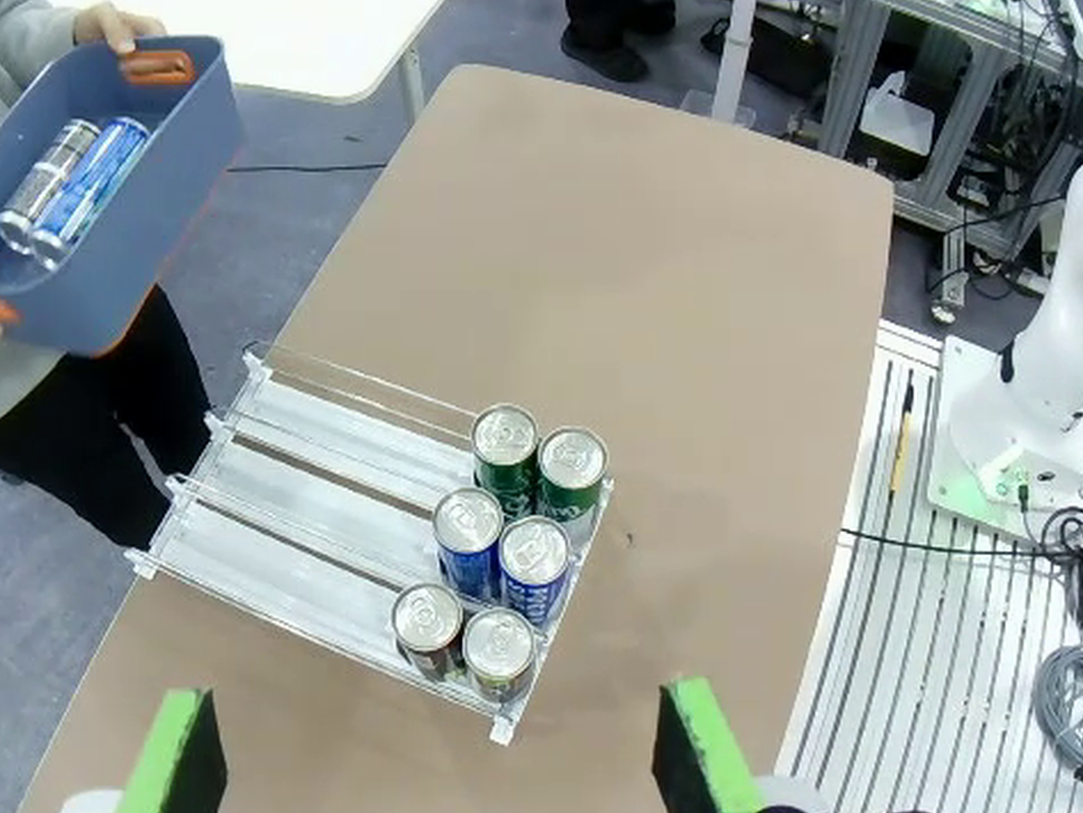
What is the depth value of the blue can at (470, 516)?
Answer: roughly 590 millimetres
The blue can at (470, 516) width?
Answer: roughly 41 millimetres
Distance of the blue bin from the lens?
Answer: roughly 567 millimetres
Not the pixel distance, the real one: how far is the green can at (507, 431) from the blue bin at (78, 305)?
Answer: roughly 337 millimetres
